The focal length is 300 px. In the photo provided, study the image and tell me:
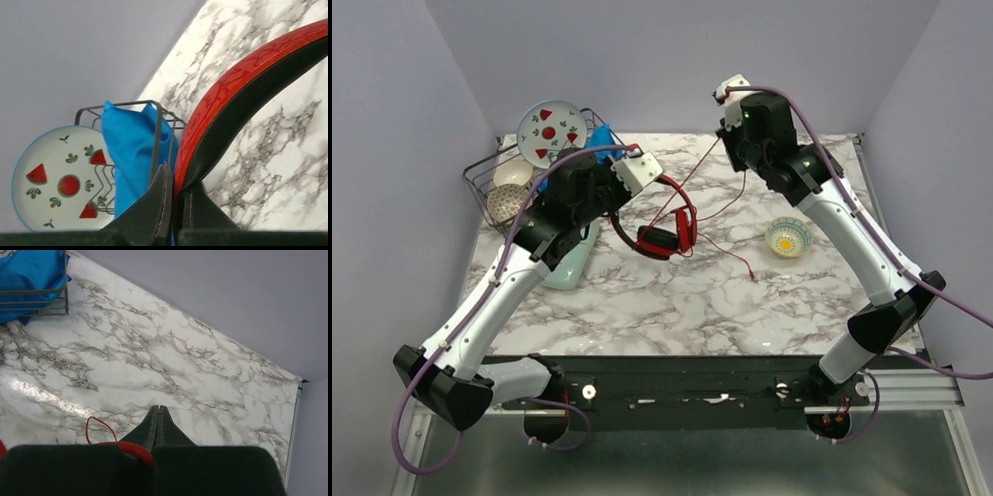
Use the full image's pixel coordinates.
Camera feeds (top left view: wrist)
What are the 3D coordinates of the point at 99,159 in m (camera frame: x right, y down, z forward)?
(-0.120, 0.070, 0.590)

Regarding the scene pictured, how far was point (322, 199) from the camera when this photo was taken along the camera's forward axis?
377 millimetres

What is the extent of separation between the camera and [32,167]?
1.721ft

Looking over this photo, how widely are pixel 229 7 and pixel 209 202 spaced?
551 mm

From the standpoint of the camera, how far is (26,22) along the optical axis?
0.491 m

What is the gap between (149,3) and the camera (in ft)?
1.892

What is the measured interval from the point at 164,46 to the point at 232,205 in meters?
0.359

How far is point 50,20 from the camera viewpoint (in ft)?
1.665

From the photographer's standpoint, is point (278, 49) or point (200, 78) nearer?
point (278, 49)

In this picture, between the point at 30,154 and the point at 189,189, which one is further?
the point at 30,154

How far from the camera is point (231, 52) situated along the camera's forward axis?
1.794 ft

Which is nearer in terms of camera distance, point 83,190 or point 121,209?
point 121,209

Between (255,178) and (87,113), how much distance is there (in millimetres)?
345

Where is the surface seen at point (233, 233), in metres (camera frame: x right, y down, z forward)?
(0.008, 0.012, 0.032)

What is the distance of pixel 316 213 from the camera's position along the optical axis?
37.7 centimetres

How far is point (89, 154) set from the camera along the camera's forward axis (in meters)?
0.583

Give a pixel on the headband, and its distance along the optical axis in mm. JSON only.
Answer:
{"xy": [259, 73], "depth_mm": 102}

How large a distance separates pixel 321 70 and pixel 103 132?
1.121 feet
